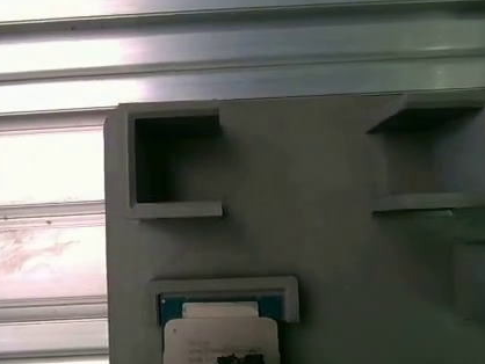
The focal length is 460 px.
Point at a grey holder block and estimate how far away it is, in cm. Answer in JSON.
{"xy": [440, 143], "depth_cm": 18.0}
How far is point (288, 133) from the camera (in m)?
0.190
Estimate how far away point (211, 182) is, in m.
0.189
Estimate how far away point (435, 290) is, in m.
0.186
